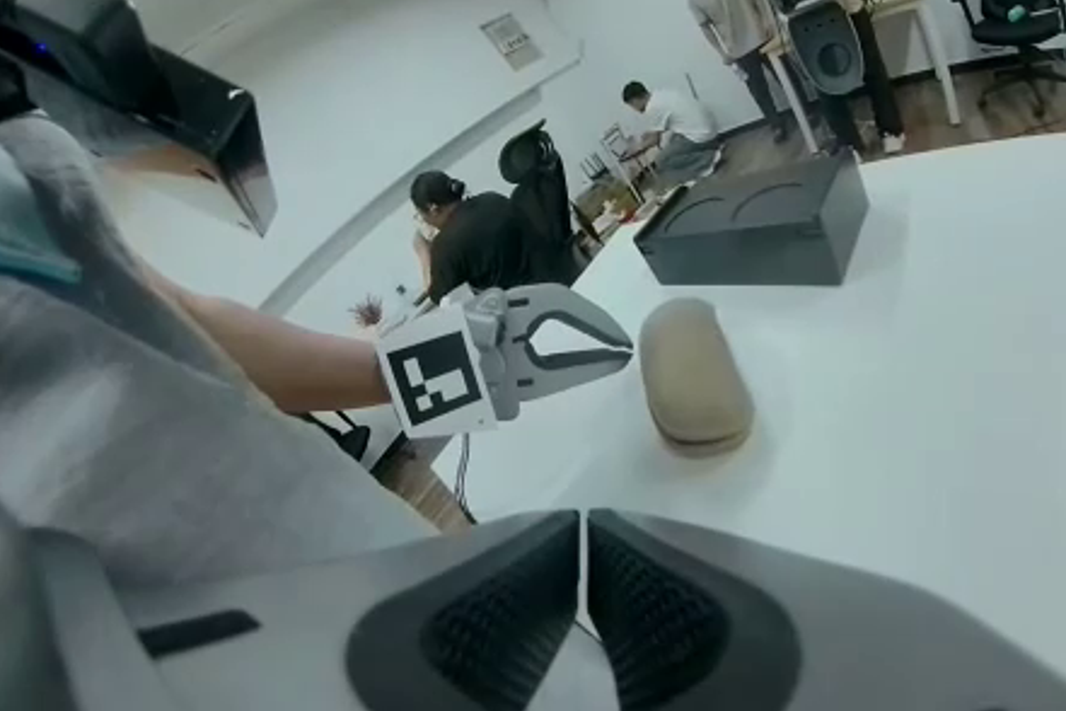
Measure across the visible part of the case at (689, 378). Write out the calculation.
Real span ≈ 7.4 cm
Edge pixels: (645, 398), (734, 359)
Span in pixels = √((734 - 645)² + (398 - 359)²) = 97 px
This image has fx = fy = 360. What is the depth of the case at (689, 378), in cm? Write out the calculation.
Distance = focal length × real span / span in pixels = 360 × 7.4 / 97 = 27.5 cm
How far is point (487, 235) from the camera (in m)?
1.284
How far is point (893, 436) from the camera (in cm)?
18.2
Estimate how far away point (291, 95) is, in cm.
179.2
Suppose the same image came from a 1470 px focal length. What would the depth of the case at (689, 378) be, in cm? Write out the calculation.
Distance = focal length × real span / span in pixels = 1470 × 7.4 / 97 = 112.1 cm
